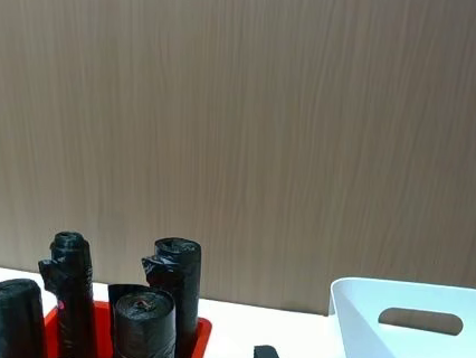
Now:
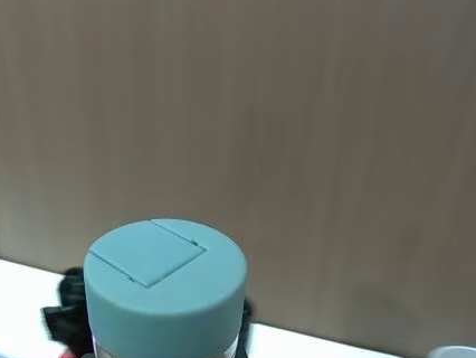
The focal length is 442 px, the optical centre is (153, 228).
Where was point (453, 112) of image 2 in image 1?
[334, 117]
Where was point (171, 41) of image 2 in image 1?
[132, 73]
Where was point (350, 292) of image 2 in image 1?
[279, 264]
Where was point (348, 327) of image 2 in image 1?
[280, 295]
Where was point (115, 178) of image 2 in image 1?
[88, 183]
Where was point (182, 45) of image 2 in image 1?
[140, 75]
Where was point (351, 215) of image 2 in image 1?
[273, 200]
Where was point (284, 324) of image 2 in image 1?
[230, 299]
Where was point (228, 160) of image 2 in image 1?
[178, 162]
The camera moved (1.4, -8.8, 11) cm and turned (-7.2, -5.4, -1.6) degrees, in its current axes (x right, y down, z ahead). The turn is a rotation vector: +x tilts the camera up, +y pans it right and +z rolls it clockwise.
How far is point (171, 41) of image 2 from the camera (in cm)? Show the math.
In image 1: (132, 73)
Lens distortion: small
With the camera's turn undone = (132, 73) rotated by (7.2, 5.4, 1.6) degrees = (179, 7)
Parallax in y = 7 - 41 = -34 px
Pixels from centre = 7 - 228 = -221 px
Depth = (focal length × move down - pixels from centre × move ahead) / parallax = (442 × (-8.8) - (-221) × 11) / (-34) = (-3889.6 - (-2431)) / (-34) = -1458.6 / (-34) = 42.9 cm
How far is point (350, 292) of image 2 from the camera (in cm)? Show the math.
In image 1: (279, 264)
Lens distortion: small
With the camera's turn undone = (279, 264) rotated by (7.2, 5.4, 1.6) degrees = (325, 213)
Parallax in y = 213 - 292 = -79 px
Pixels from centre = 213 - 228 = -15 px
Depth = (focal length × move down - pixels from centre × move ahead) / parallax = (442 × (-8.8) - (-15) × 11) / (-79) = (-3889.6 - (-165)) / (-79) = -3724.6 / (-79) = 47.1 cm
